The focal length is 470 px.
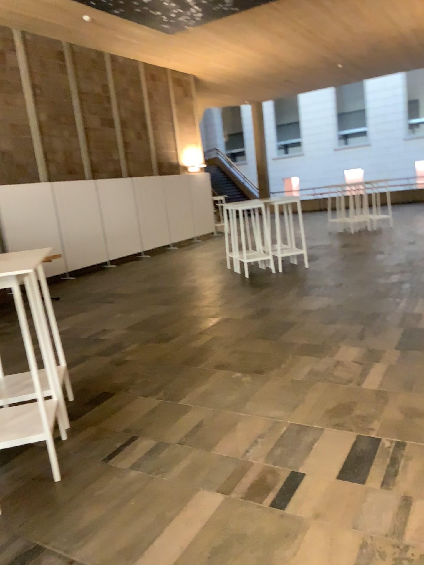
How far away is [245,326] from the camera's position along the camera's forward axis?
480 centimetres

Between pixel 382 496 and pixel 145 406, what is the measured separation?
1711 millimetres

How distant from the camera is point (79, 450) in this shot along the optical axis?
9.22ft

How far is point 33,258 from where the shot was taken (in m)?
2.81

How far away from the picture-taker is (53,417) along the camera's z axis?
2.91 meters

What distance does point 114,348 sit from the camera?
453 cm

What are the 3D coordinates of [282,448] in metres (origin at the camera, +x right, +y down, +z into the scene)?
(0.40, 0.95, 2.58)

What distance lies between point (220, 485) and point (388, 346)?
2.09m

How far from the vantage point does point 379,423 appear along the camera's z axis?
2.70 meters

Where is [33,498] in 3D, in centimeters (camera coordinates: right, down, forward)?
(-91, 114, 240)

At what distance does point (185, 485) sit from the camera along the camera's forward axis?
2.37 m

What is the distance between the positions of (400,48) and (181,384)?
365cm

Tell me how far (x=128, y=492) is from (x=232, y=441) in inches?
25.8

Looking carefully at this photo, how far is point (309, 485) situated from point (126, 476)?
0.96 metres

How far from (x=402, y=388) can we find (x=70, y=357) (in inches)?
113

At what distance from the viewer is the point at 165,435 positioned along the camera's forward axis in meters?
2.88

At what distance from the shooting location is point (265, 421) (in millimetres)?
2895

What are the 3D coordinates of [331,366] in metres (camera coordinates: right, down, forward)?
(0.92, 0.69, 3.57)
